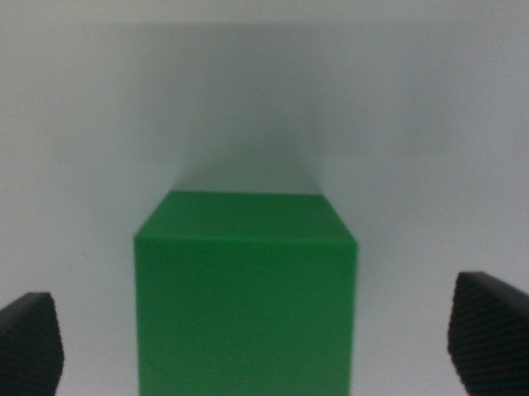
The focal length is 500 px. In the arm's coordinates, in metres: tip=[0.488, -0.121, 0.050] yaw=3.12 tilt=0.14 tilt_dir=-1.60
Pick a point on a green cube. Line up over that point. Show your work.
Green cube: at (248, 288)
Going straight down, the gripper lands at: (248, 314)
Error right in the picture ≈ 0.000 m
Error up in the picture ≈ 0.007 m
Picture right, in the arm's axes = (cos(yaw), sin(yaw)) = (cos(3.12), sin(3.12)) = (-1.000, 0.022)
Picture up, in the arm's axes = (-sin(yaw), cos(yaw)) = (-0.022, -1.000)
Move = error right · picture right + error up · picture up = 0.000 · (-1.000, 0.022) + 0.007 · (-0.022, -1.000) = (0.000, -0.007) m
Target = tip + move = (0.488, -0.121) + (0.000, -0.007) = (0.488, -0.128) m
Distance to move = √(0.000² + (-0.007)²) = 0.007 m
Lined up to begin with (within 0.02 m)? 0.007 < 0.02, so yes
